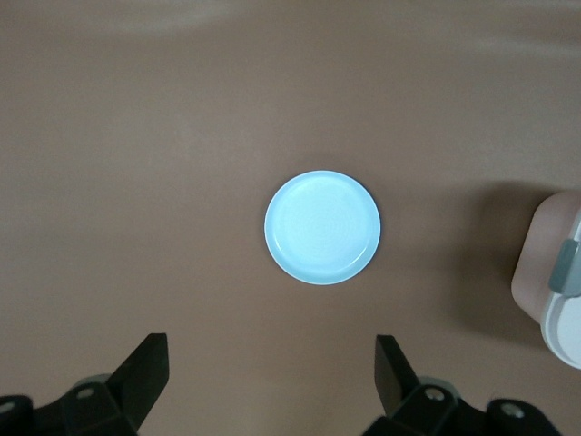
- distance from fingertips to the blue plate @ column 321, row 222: 42.3 centimetres
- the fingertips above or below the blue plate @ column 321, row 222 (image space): below
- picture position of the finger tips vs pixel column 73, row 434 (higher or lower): higher
